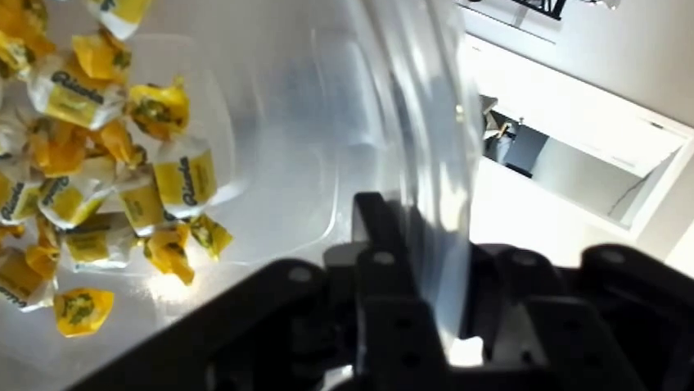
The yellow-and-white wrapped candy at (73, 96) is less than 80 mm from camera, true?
No
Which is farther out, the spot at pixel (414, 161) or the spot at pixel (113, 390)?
The spot at pixel (414, 161)
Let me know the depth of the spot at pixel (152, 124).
173 mm
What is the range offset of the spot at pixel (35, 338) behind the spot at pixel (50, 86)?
59 mm
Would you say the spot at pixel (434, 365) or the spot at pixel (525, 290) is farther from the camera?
The spot at pixel (525, 290)
